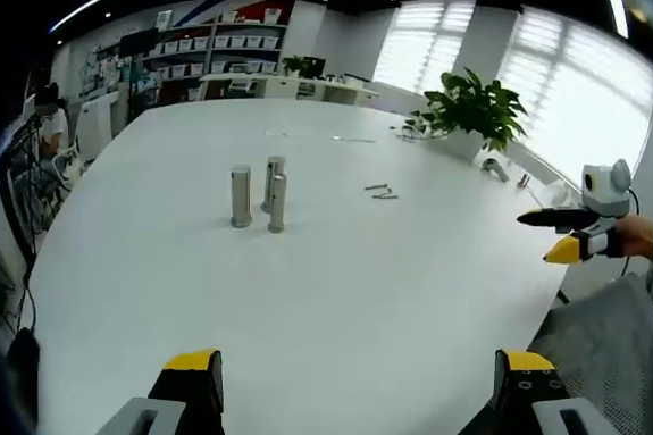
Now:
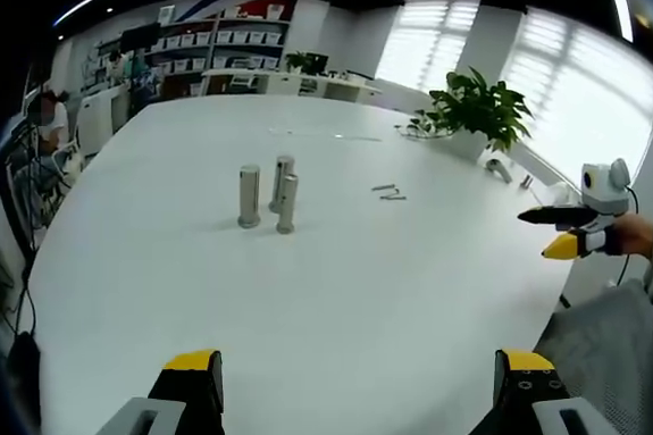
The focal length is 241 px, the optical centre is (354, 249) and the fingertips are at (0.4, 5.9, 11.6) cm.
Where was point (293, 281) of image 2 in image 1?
[284, 279]
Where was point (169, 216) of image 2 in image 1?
[164, 217]
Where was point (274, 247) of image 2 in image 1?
[266, 246]
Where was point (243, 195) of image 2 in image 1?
[235, 196]
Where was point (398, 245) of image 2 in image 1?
[390, 244]
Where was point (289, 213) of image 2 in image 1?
[279, 212]
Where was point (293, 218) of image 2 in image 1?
[284, 217]
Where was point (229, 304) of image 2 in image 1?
[221, 302]
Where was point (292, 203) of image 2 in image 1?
[282, 203]
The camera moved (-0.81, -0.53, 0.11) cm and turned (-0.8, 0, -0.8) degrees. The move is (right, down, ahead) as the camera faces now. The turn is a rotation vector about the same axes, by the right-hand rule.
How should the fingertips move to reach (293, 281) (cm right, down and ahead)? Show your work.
Same point in image 1: (284, 279)
Lens distortion: small
Without the rotation = (284, 279) rotated by (0.8, 0, 0.8) degrees = (284, 275)
Disparity in x = 284 − 293 = -9 px, too small to triangulate
Depth by eye ≈ 20.5 cm
Right of the camera = (x − centre x) × depth ÷ focal length = (293 − 354) × 20.5 ÷ 241 = -5.2 cm
Down from the camera = (y − centre y) × depth ÷ focal length = (281 − 249) × 20.5 ÷ 241 = 2.7 cm
From the fingertips = (right, down, depth) − fingertips = (-5.2, 2.7, 20.5) − (0.4, 5.9, 11.6) = (-5.6, -3.2, 8.9) cm
Would closing now pinch that exact spot? no
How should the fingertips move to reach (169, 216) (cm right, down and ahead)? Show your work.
Same point in image 1: (164, 217)
Lens distortion: too large to triangulate
Depth by eye ≈ 21.4 cm
Right of the camera ≈ -21.2 cm
Down from the camera ≈ -3.8 cm
From the fingertips = (right, down, depth) − fingertips = (-21.2, -3.8, 21.4) − (0.4, 5.9, 11.6) = (-21.6, -9.7, 9.8) cm
Would closing now pinch that exact spot? no
